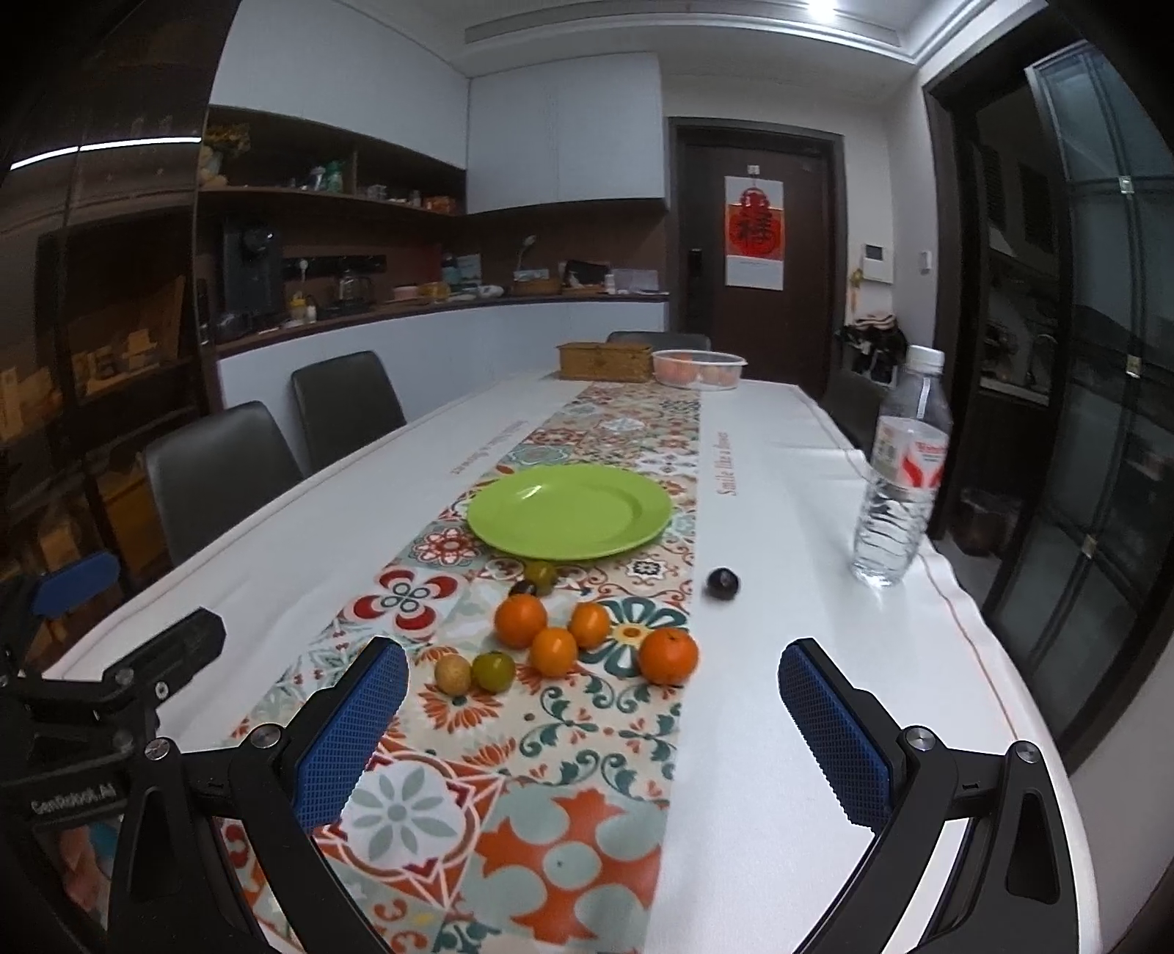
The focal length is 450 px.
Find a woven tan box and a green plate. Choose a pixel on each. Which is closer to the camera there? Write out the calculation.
Woven tan box: pixel (580, 359), depth ≈ 121.9 cm
Green plate: pixel (572, 511), depth ≈ 50.0 cm
Depths: 50.0 < 121.9
Answer: green plate
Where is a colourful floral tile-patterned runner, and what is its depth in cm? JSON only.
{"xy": [503, 823], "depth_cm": 19.2}
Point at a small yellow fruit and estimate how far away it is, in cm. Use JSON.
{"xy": [454, 674], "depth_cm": 26.6}
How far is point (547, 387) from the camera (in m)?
1.147
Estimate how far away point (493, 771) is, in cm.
22.1
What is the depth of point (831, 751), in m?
0.074
